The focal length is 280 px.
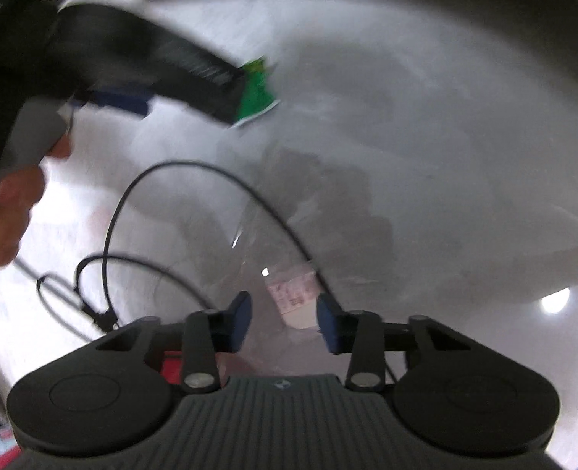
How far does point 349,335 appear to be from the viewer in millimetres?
95

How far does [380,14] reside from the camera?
0.542ft

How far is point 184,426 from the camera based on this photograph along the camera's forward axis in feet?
0.136

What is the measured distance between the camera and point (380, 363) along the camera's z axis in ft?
0.212

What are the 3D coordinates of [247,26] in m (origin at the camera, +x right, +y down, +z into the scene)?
(-0.034, -0.171, 0.186)

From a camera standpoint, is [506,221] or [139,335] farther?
[506,221]

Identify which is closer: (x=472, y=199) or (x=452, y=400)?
(x=452, y=400)

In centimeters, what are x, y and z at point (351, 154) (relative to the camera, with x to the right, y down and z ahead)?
(4.4, -5.7, 19.4)

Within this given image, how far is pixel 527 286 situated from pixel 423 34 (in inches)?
8.63

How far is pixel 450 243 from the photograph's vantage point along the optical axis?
18.6 cm

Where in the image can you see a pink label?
(295, 291)

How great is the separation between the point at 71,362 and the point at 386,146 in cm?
20.8

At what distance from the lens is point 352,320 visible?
98mm

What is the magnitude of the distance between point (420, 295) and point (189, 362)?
181 millimetres

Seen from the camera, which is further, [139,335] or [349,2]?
[349,2]

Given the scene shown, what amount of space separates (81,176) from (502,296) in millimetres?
418

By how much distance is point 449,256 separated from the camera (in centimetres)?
18.7

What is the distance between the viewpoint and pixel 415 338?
0.250 feet
